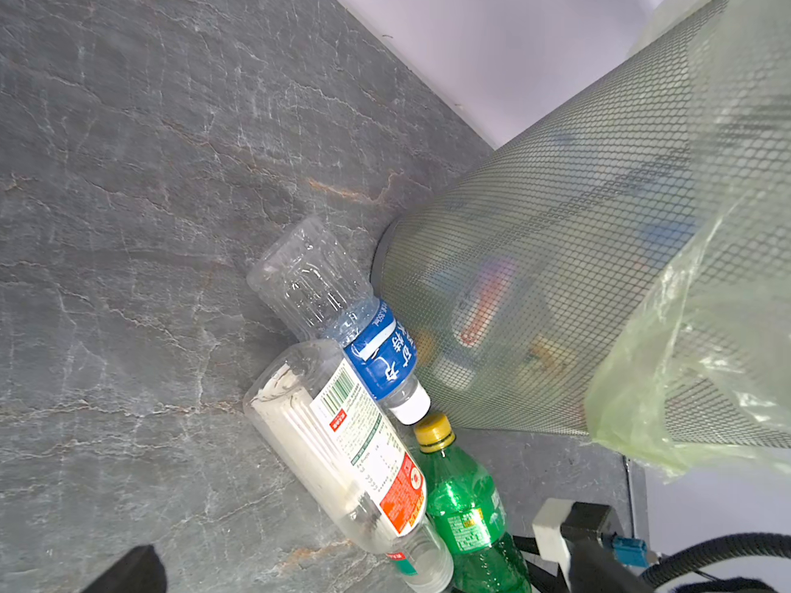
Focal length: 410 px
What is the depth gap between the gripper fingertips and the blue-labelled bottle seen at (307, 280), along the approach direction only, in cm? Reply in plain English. The fingertips would draw level with the blue-labelled bottle seen at (307, 280) after a forward move of 18.3 centimetres.
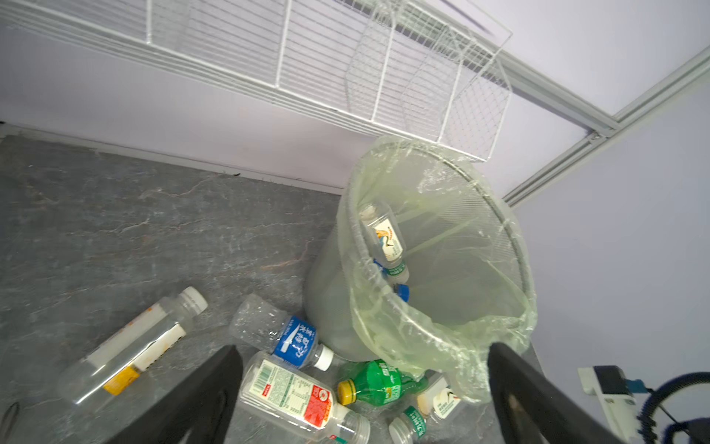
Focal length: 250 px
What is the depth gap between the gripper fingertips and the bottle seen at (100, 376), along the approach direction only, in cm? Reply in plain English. The fingertips would draw level with the bottle seen at (100, 376) after a forward move of 11.3 centimetres.
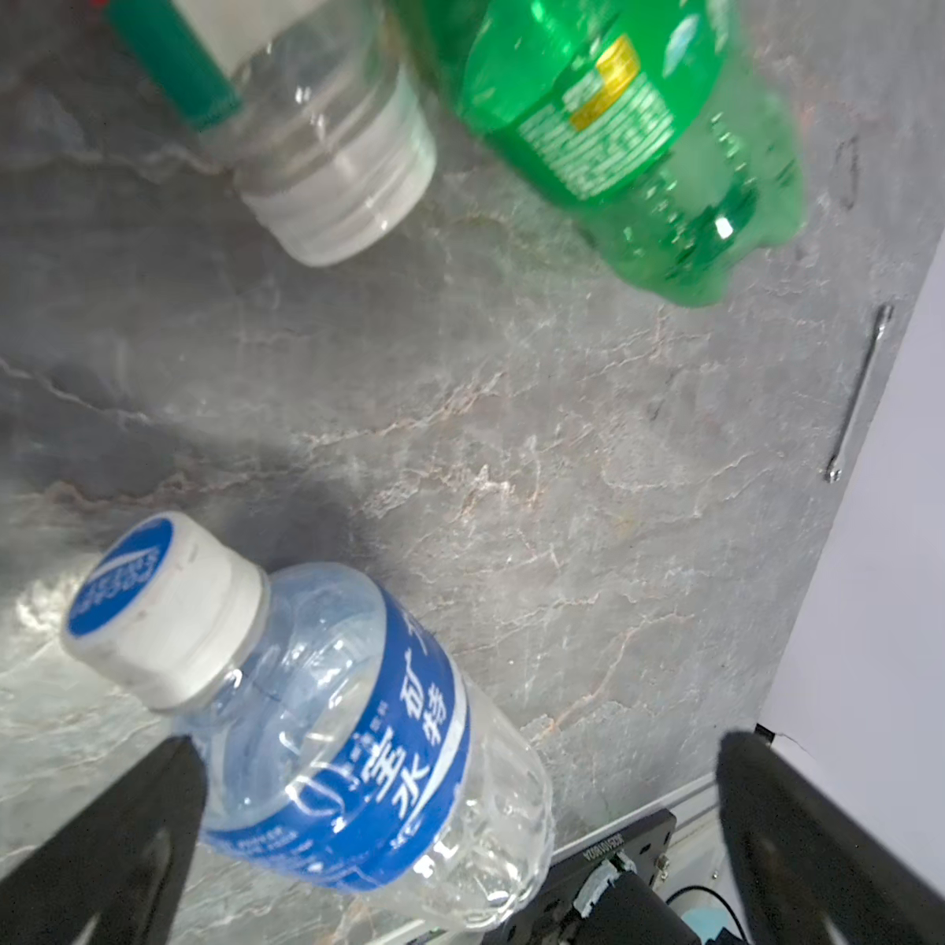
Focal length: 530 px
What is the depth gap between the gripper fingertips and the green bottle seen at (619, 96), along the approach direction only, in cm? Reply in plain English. The fingertips would draw level with the green bottle seen at (619, 96) after a forward move of 7.6 centimetres.
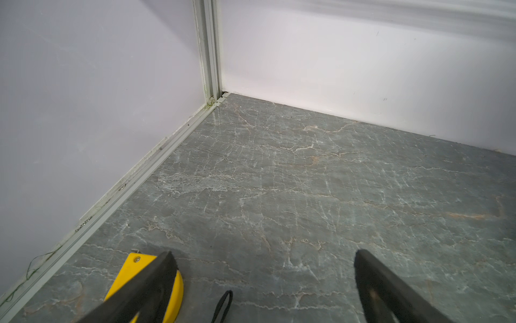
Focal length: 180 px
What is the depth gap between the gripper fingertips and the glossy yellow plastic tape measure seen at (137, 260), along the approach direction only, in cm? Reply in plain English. The fingertips would draw level with the glossy yellow plastic tape measure seen at (137, 260) after a forward move of 4.2 centimetres.
